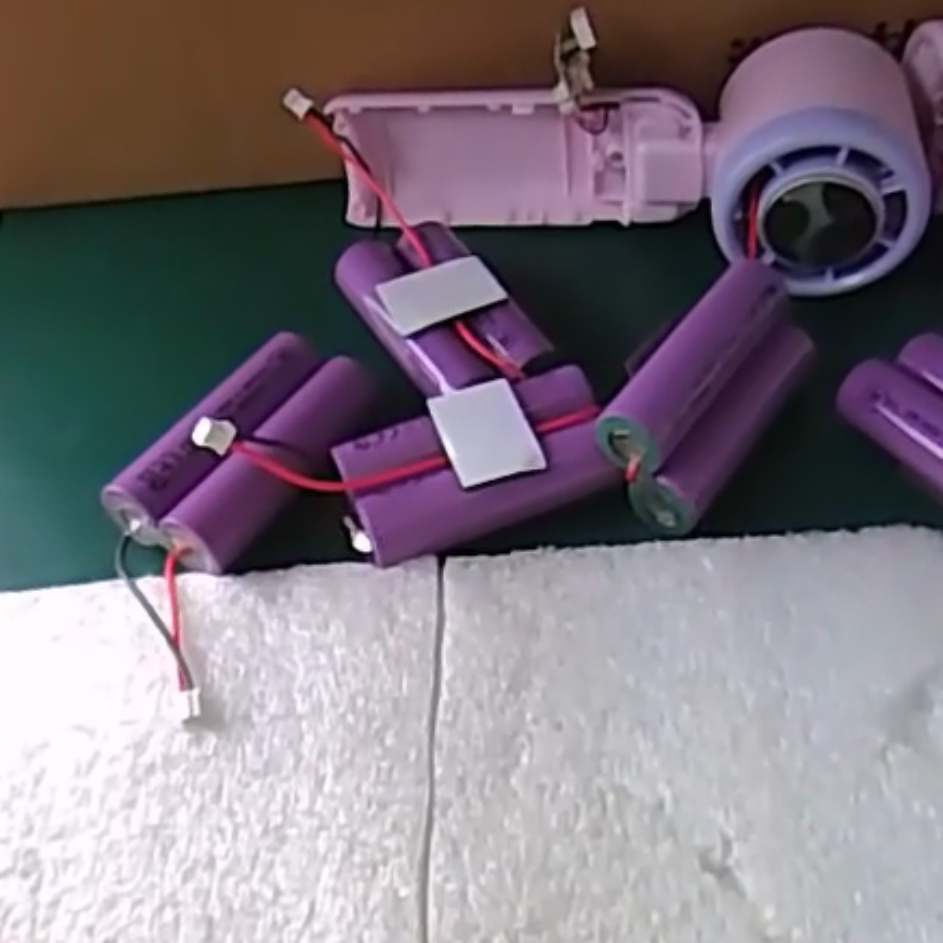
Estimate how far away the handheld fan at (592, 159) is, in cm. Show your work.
Endpoints: (332, 118), (930, 166)
Real span ≈ 17.3 cm
Span in pixels = √((930 − 332)² + (166 − 118)²) = 600 px
Focal length ≈ 1250 px
Depth = focal length × real span / span in pixels = 1250 × 17.3 / 600 = 36.0 cm
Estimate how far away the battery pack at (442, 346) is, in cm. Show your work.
Endpoints: (363, 239), (485, 380)
Real span ≈ 5.0 cm
Span in pixels = √((485 − 363)² + (380 − 239)²) = 186 px
Depth = focal length × real span / span in pixels = 1250 × 5.0 / 186 = 33.6 cm
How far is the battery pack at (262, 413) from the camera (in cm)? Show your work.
Endpoints: (145, 545), (336, 356)
Real span ≈ 6.5 cm
Span in pixels = √((336 − 145)² + (545 − 356)²) = 269 px
Depth = focal length × real span / span in pixels = 1250 × 6.5 / 269 = 30.2 cm
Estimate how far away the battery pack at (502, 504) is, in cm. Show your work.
Endpoints: (350, 510), (594, 426)
Real span ≈ 6.1 cm
Span in pixels = √((594 − 350)² + (510 − 426)²) = 258 px
Depth = focal length × real span / span in pixels = 1250 × 6.1 / 258 = 29.6 cm
